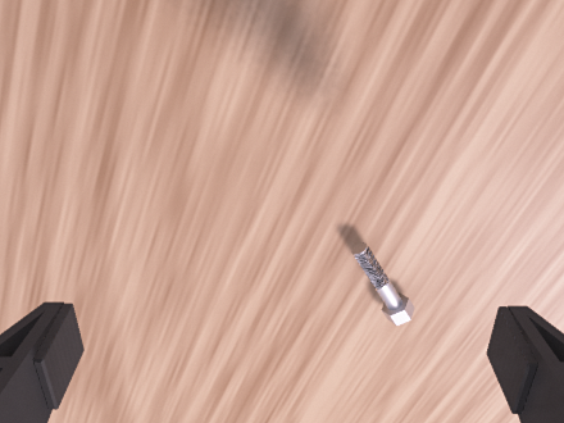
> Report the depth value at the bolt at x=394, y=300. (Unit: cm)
Depth: 18.8 cm.
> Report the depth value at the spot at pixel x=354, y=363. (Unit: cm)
Depth: 21.5 cm.
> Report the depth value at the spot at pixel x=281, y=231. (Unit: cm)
Depth: 18.2 cm.
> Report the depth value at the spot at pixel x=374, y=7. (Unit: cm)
Depth: 14.3 cm.
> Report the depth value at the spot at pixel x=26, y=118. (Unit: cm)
Depth: 16.0 cm.
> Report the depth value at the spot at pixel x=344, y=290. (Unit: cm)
Depth: 19.5 cm.
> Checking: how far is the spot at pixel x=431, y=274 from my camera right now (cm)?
It's 19.2 cm away.
